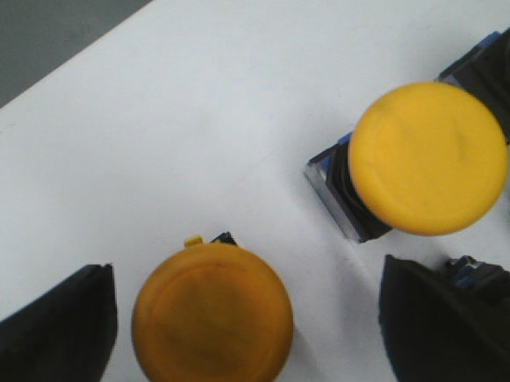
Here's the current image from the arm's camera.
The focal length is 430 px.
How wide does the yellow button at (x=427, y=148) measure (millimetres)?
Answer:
38
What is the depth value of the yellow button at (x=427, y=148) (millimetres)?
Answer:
105
